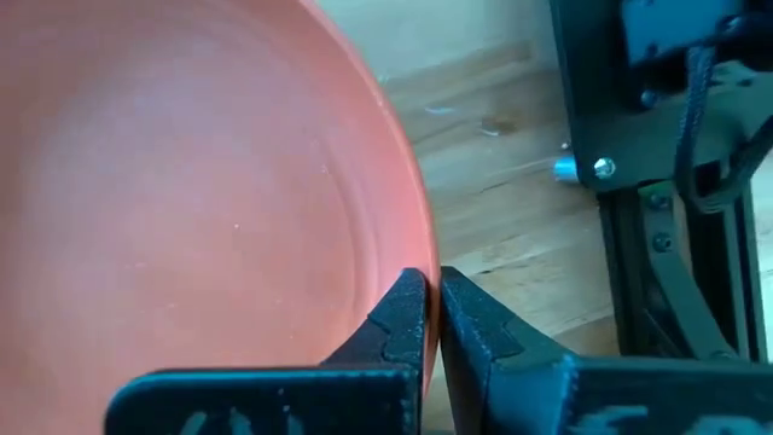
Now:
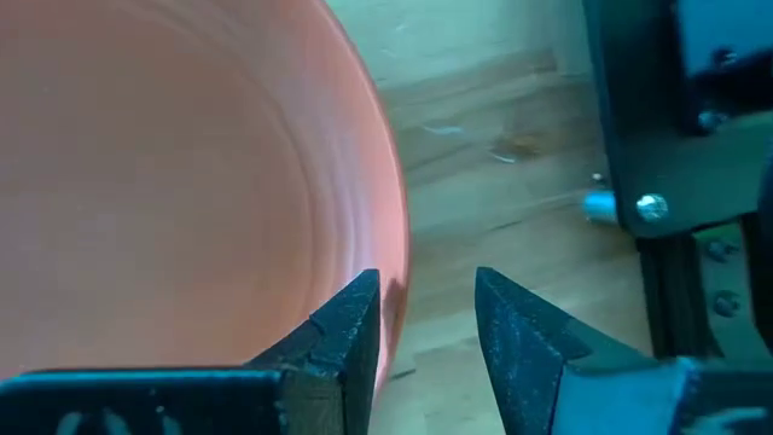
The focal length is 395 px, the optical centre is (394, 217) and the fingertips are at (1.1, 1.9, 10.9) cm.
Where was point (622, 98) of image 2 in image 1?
[580, 83]
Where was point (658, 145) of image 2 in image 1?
[609, 119]
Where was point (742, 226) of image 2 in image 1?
[675, 182]
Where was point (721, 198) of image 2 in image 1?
[659, 160]
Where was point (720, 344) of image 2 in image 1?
[658, 275]
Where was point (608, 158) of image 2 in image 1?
[570, 131]
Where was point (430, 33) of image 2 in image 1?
[427, 31]
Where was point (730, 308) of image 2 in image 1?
[664, 246]
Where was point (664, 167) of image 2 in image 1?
[615, 136]
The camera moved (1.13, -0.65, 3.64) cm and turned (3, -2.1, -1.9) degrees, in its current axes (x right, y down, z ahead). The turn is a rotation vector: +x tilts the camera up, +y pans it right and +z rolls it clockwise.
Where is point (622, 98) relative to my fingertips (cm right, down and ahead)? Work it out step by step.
In image 1: (580, 83)
Lens distortion: small
Without the rotation = (580, 83) rotated by (-3, 2.1, 1.9) degrees = (599, 110)
Disparity in x = 599 - 622 = -23 px
Pixels from centre = 599 - 394 = 205 px
Depth = (focal length * move right - pixels from centre * move ahead) / disparity = (395 * 1.13 - 205 * 3.64) / (-23) = (446.35 - 746.2) / (-23) = -299.85 / (-23) = 13.0 cm
Right of the camera = (x - centre x) * depth / focal length = (622 - 394) * 13.0 / 395 = 7.5 cm
Down from the camera = (y - centre y) * depth / focal length = (98 - 217) * 13.0 / 395 = -3.9 cm
Offset = (right, down, depth) - fingertips = (7.5, -3.9, 13.0) - (1.1, 1.9, 10.9) = (6.4, -5.8, 2.1) cm
Would closing now pinch that exact spot? no
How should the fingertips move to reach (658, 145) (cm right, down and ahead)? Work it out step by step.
In image 1: (609, 119)
Lens distortion: small
Without the rotation = (609, 119) rotated by (-3, 2.1, 1.9) degrees = (628, 146)
Disparity in x = 628 - 658 = -30 px
Pixels from centre = 628 - 394 = 234 px
Depth = (focal length * move right - pixels from centre * move ahead) / disparity = (395 * 1.13 - 234 * 3.64) / (-30) = (446.35 - 851.76) / (-30) = -405.41 / (-30) = 13.5 cm
Right of the camera = (x - centre x) * depth / focal length = (658 - 394) * 13.5 / 395 = 9.0 cm
Down from the camera = (y - centre y) * depth / focal length = (145 - 217) * 13.5 / 395 = -2.5 cm
Offset = (right, down, depth) - fingertips = (9.0, -2.5, 13.5) - (1.1, 1.9, 10.9) = (7.9, -4.4, 2.6) cm
Would closing now pinch that exact spot? no
